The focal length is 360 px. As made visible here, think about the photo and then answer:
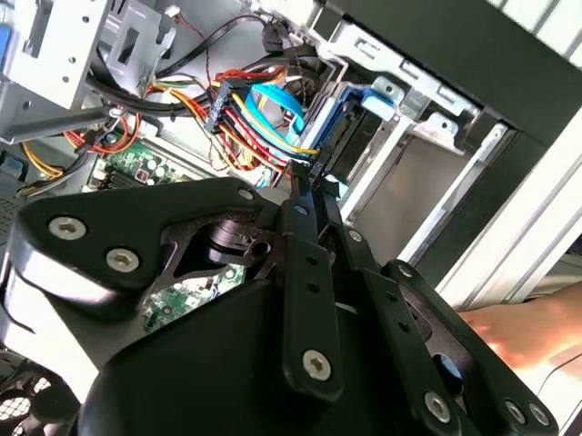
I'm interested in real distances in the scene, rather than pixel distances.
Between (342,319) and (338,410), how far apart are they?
2.6cm

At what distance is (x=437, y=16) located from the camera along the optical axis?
0.527 feet

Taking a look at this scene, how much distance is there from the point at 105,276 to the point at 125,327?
0.012 metres

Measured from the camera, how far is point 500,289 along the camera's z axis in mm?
420

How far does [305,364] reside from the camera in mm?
62

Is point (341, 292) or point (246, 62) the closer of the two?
point (341, 292)

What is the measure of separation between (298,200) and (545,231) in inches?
15.15

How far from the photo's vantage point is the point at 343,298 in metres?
0.106

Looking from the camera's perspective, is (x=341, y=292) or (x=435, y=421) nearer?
(x=435, y=421)

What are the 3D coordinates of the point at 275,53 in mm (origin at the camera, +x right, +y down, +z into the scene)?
(-11, -121, 265)

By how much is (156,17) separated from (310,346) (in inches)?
11.00

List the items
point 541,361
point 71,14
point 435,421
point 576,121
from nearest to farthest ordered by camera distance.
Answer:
point 435,421
point 71,14
point 576,121
point 541,361

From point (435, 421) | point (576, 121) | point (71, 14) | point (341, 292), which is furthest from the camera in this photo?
point (576, 121)

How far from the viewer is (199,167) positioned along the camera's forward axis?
35.5 cm

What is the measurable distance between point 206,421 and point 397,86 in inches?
7.03

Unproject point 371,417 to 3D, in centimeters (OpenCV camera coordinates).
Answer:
(1.5, 3.8, 6.6)

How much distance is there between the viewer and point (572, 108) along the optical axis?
17.5cm

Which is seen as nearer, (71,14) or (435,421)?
(435,421)

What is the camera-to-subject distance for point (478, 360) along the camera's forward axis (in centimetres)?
9.1

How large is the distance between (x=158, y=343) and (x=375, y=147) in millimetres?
172

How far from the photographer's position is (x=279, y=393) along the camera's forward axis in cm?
6.0

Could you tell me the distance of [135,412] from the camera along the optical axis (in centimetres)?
5.1

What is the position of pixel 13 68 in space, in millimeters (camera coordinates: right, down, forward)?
(-137, -73, 176)
